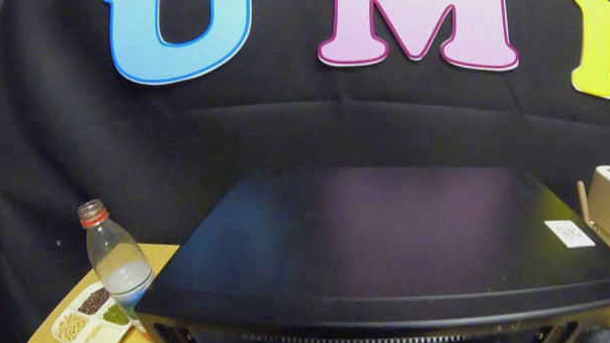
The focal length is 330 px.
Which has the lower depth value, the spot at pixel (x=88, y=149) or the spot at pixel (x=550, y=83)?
the spot at pixel (x=550, y=83)

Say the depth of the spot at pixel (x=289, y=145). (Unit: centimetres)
around 59.5 cm

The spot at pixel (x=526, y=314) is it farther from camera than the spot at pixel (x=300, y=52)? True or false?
false

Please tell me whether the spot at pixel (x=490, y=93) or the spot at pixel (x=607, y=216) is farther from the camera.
the spot at pixel (x=490, y=93)

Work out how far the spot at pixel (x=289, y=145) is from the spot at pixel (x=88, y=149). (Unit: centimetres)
around 45.4 cm

